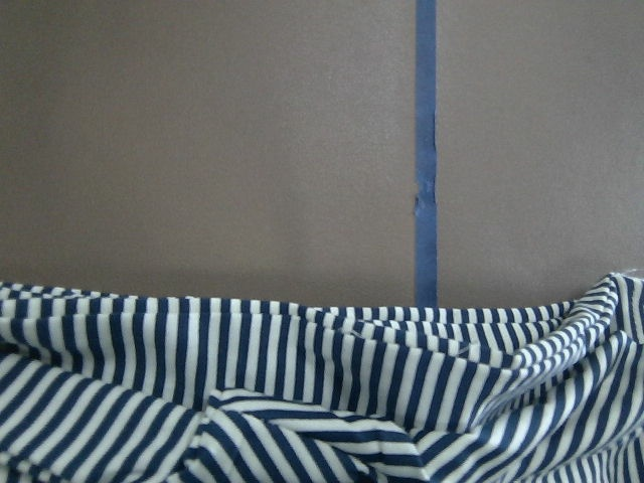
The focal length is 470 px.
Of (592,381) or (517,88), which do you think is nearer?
(592,381)

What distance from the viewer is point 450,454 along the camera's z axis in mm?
165

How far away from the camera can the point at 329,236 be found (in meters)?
0.185

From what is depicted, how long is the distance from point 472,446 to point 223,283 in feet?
0.352

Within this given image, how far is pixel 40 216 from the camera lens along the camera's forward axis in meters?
0.162

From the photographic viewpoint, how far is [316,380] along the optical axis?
0.170 m

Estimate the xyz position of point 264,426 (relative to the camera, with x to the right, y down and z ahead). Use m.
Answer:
(-0.019, 0.060, 0.155)

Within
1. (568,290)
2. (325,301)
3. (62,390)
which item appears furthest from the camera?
(568,290)

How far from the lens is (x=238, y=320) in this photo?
0.167m

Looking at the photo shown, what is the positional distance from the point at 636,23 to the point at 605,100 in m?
0.054

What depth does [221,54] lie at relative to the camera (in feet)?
0.610

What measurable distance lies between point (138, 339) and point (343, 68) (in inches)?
5.26

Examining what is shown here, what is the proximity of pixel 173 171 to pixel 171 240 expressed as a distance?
0.026 meters

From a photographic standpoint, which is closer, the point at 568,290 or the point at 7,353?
the point at 7,353

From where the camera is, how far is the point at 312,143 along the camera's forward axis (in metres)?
0.190

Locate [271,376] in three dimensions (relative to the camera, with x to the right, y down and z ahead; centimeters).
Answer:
(-1.8, 4.7, 16.7)

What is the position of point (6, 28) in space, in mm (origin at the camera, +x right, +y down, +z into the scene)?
(-114, -78, 167)

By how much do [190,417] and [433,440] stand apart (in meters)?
0.085

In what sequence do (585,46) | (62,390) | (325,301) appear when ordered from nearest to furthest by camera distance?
(62,390) → (325,301) → (585,46)

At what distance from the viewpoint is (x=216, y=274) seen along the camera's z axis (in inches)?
6.77

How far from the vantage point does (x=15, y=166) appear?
0.531 feet

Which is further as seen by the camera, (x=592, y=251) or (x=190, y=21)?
(x=592, y=251)

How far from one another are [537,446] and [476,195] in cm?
10.4
